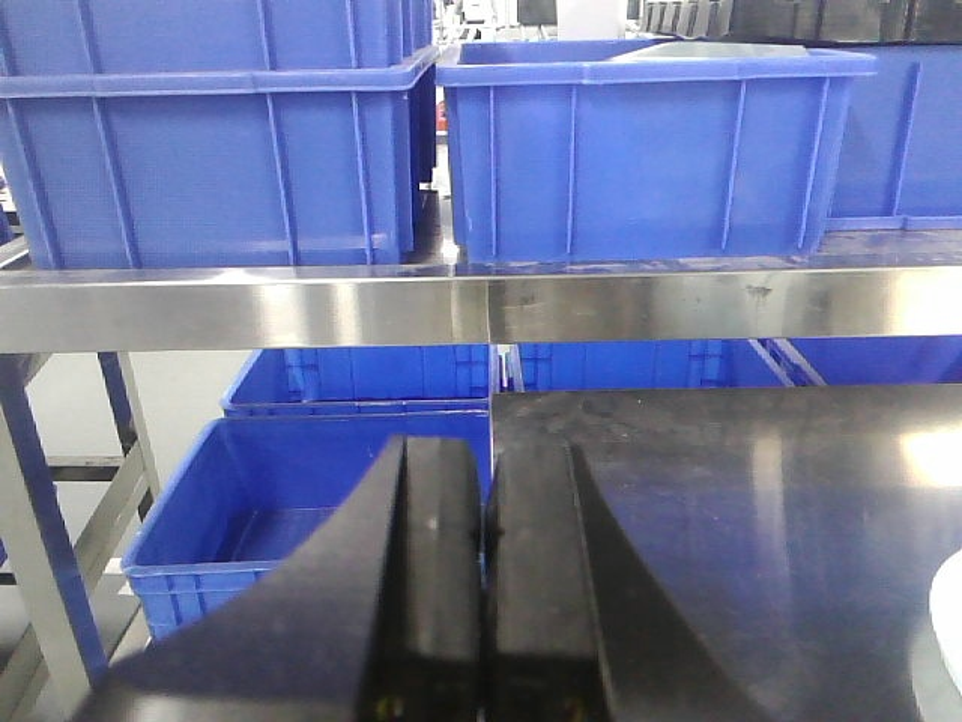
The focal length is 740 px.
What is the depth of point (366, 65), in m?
0.586
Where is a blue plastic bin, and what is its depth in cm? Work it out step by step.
Location: (589, 158)
Edges: (450, 154), (839, 145)
Apparent size = sqrt((839 - 450)**2 + (154 - 145)**2) = 389 px
Real size ~ 32.1 cm
Depth = focal length * real size / apparent size = 740 * 32.1 / 389 = 61.1 cm
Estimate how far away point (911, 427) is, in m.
0.561
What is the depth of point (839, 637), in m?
0.380
